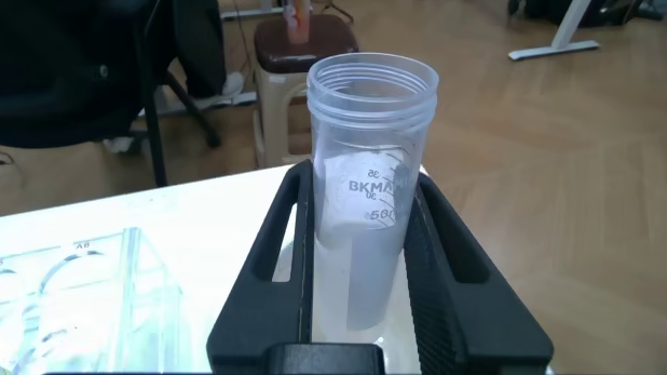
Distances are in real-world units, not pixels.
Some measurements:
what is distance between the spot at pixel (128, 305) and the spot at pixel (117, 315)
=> Around 0.8 centimetres.
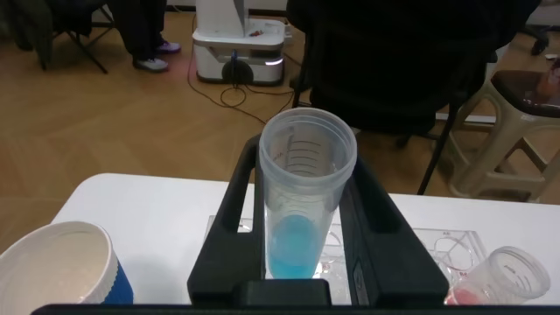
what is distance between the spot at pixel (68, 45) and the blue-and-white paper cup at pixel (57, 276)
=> Around 262.8 centimetres.
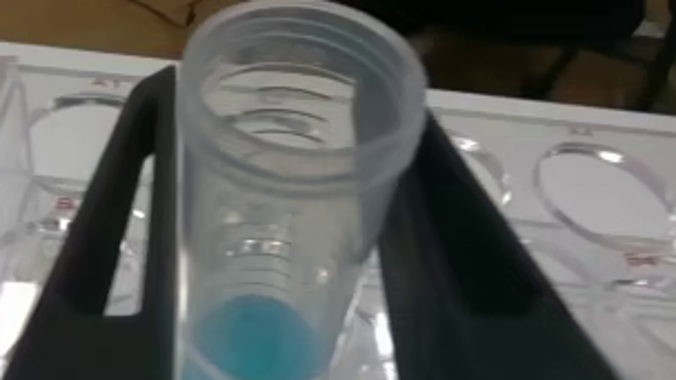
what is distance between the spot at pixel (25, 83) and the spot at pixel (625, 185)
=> Around 20.9 centimetres.
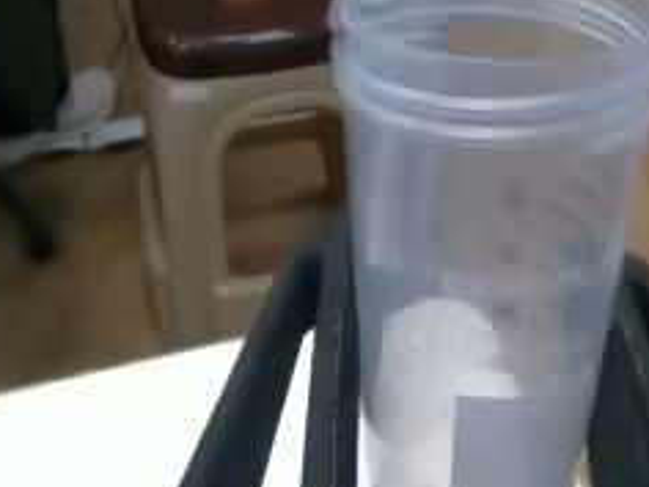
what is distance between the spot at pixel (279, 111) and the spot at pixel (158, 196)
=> Around 19.2 centimetres.
